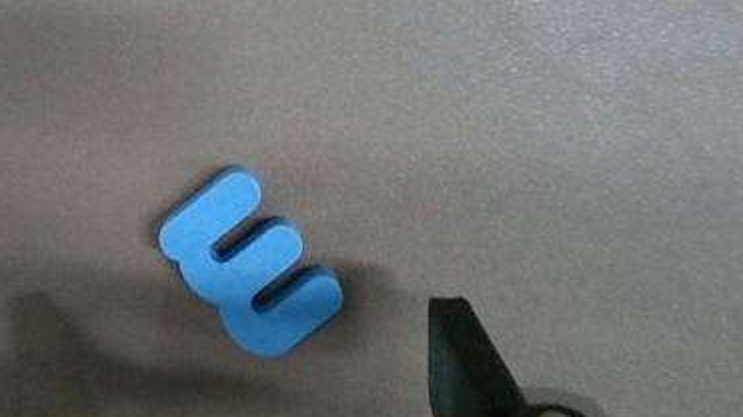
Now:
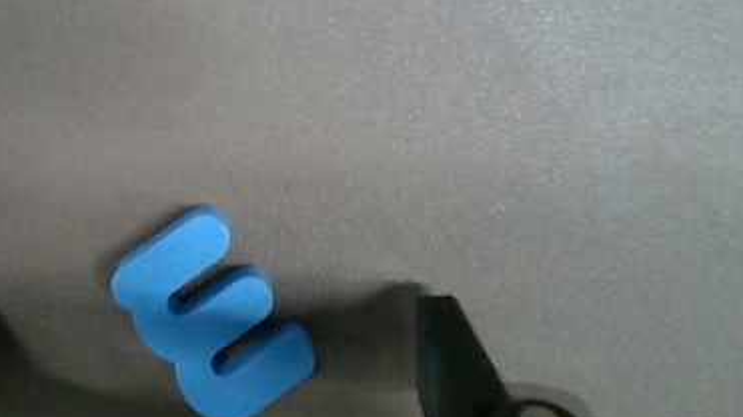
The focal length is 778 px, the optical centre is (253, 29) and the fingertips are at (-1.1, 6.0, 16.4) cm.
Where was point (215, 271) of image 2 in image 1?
[249, 223]
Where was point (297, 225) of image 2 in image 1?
[320, 178]
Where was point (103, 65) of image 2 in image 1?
[140, 46]
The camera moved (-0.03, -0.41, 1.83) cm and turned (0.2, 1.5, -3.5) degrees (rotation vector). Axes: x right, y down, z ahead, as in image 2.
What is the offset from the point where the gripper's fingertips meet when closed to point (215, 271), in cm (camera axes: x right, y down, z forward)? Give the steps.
Match in image 1: (249, 223)
Lens distortion: small
Without the rotation = (249, 223) rotated by (-0.2, -1.5, 3.5) degrees = (217, 225)
Disparity in y = 225 − 271 = -46 px
Pixels from centre = 225 − 29 = 196 px
Depth = (focal length × move down − pixels from centre × move ahead) ÷ disparity = (778 × (-0.41) − 196 × 1.83) ÷ (-46) = (-318.98 − 358.68) ÷ (-46) = -677.66 ÷ (-46) = 14.7 cm
Right of the camera = (x − centre x) × depth ÷ focal length = (215 − 253) × 14.7 ÷ 778 = -0.7 cm
Down from the camera = (y − centre y) × depth ÷ focal length = (271 − 29) × 14.7 ÷ 778 = 4.6 cm
From the fingertips = (right, down, depth) − fingertips = (-0.7, 4.6, 14.7) − (-1.1, 6.0, 16.4) = (0.4, -1.4, -1.7) cm
Between the fingers? maybe
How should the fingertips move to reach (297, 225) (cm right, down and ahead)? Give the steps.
Match in image 1: (320, 178)
Lens distortion: small
Without the rotation = (320, 178) rotated by (-0.2, -1.5, 3.5) degrees = (290, 184)
Disparity in y = 184 − 225 = -41 px
Pixels from centre = 184 − 29 = 155 px
Depth = (focal length × move down − pixels from centre × move ahead) ÷ disparity = (778 × (-0.41) − 155 × 1.83) ÷ (-41) = (-318.98 − 283.65) ÷ (-41) = -602.63 ÷ (-41) = 14.7 cm
Right of the camera = (x − centre x) × depth ÷ focal length = (297 − 253) × 14.7 ÷ 778 = 0.8 cm
Down from the camera = (y − centre y) × depth ÷ focal length = (225 − 29) × 14.7 ÷ 778 = 3.7 cm
From the fingertips = (right, down, depth) − fingertips = (0.8, 3.7, 14.7) − (-1.1, 6.0, 16.4) = (1.9, -2.3, -1.7) cm
Between the fingers? no
